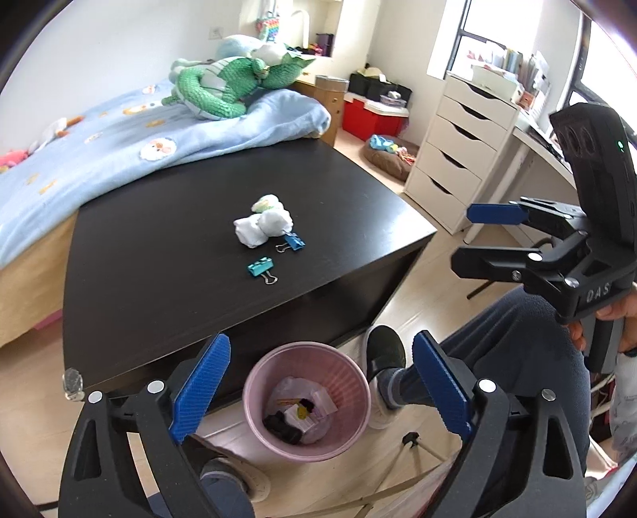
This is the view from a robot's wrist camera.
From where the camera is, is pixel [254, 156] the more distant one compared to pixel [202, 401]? yes
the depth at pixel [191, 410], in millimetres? roughly 67 mm
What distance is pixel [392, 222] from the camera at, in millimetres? roughly 380 mm
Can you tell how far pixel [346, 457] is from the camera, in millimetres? roughly 455 mm
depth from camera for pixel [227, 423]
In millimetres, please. roughly 470 mm
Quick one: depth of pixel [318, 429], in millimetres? roughly 468 mm
